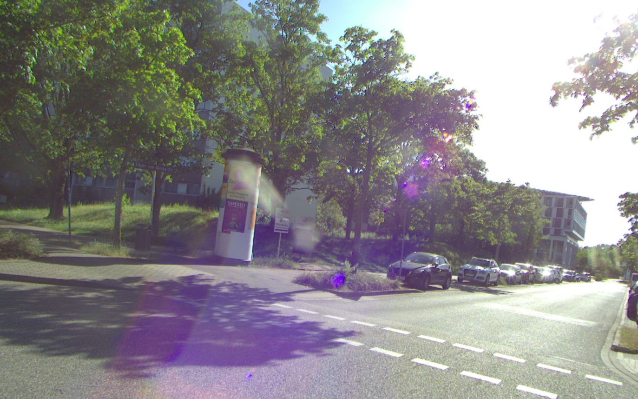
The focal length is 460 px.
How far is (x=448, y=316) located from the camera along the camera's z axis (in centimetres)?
1174

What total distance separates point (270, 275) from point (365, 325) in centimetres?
744

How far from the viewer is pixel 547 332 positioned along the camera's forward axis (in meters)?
10.9

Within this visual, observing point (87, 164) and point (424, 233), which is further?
point (424, 233)

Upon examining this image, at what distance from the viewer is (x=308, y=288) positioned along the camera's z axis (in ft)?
46.4

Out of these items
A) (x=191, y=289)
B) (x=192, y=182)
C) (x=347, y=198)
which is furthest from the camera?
(x=192, y=182)

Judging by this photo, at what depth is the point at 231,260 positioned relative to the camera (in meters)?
16.9

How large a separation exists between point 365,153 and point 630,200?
2107 centimetres

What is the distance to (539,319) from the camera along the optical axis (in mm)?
13398

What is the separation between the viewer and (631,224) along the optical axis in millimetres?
26475

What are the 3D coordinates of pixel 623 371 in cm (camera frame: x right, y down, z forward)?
(526, 284, 728)

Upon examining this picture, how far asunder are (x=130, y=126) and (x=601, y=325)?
52.6 ft

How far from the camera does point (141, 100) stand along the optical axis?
1384 cm

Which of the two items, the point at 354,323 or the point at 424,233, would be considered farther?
the point at 424,233

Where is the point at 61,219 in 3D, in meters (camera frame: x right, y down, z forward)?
(-14.61, 1.19, 27.57)

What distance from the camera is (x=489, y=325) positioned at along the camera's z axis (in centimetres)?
1080

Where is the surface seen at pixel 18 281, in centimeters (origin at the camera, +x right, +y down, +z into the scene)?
(-581, 155, 938)

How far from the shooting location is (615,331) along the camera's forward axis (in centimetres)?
1263

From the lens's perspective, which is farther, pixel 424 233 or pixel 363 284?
pixel 424 233

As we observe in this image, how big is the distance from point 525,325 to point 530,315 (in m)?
3.09

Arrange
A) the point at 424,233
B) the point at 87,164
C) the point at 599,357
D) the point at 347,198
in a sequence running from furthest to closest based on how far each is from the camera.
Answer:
the point at 424,233, the point at 347,198, the point at 87,164, the point at 599,357

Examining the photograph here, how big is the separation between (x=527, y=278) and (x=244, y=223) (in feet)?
98.8

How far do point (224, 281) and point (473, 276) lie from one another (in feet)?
62.3
